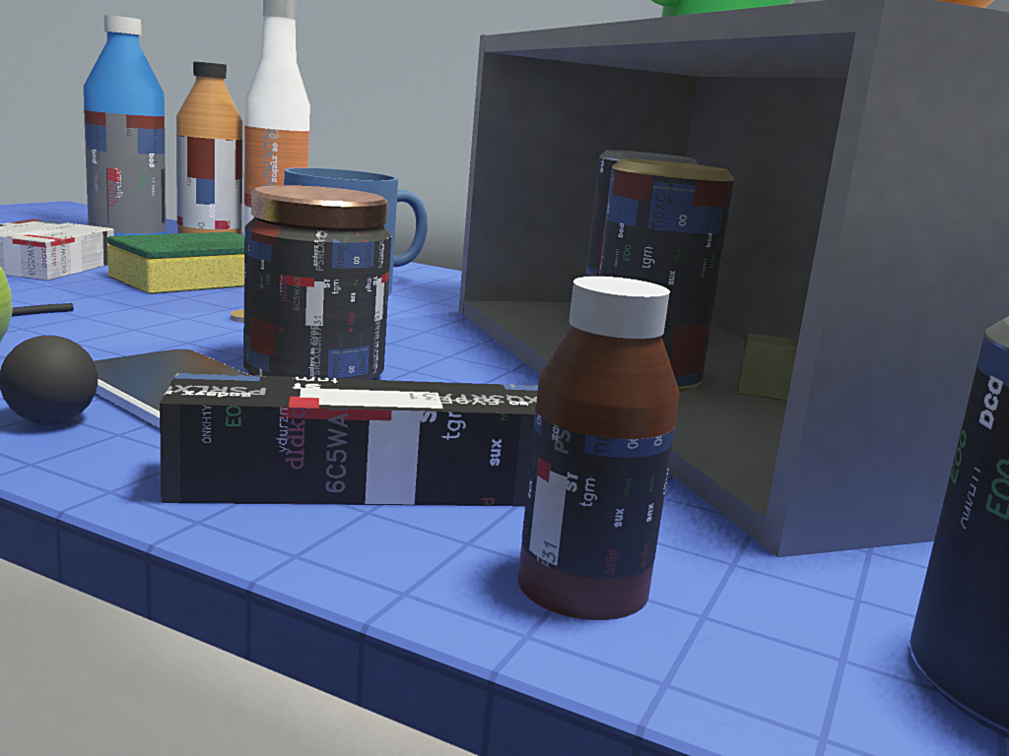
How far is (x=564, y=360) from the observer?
288mm

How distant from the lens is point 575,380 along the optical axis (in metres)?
0.282

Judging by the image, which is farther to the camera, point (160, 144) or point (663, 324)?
point (160, 144)

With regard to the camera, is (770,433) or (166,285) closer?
(770,433)

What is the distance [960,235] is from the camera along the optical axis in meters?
0.338

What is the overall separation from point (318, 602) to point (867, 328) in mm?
215

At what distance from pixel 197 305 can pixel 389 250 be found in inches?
8.68

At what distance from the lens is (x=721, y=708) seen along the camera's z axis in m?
0.260

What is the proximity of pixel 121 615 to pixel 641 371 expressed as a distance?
5.941ft

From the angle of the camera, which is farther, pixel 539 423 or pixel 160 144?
pixel 160 144

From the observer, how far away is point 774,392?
52.0 centimetres

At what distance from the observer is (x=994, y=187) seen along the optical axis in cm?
33.7

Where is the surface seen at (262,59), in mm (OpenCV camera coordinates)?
(-225, -296, 860)

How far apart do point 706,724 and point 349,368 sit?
0.294m

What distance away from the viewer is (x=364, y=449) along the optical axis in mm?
358

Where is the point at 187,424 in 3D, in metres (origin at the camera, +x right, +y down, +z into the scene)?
(-0.117, 0.017, 0.343)

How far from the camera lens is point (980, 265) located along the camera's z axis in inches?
13.61
